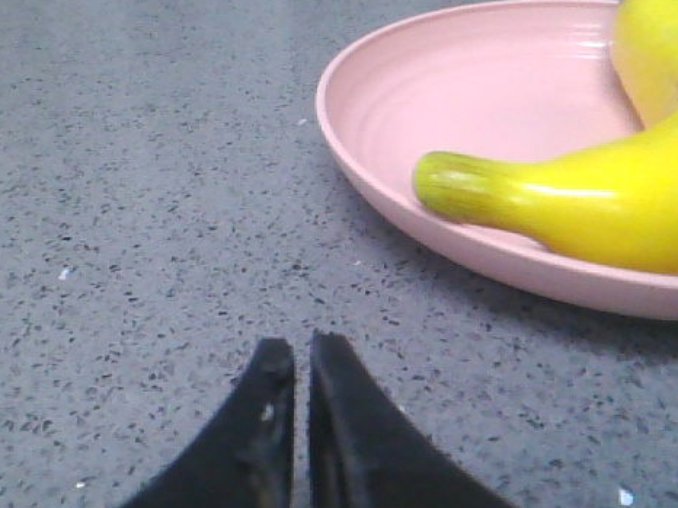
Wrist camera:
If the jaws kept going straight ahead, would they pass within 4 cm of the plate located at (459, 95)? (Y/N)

N.

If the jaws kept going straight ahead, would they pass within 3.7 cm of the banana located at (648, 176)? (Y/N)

N.

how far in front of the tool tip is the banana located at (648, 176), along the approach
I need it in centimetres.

7.1

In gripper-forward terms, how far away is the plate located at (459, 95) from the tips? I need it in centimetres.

19.8

